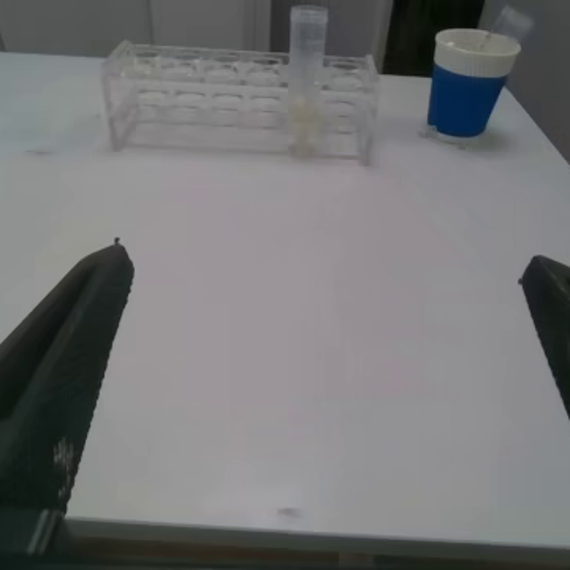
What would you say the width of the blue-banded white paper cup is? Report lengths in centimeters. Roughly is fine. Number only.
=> 6
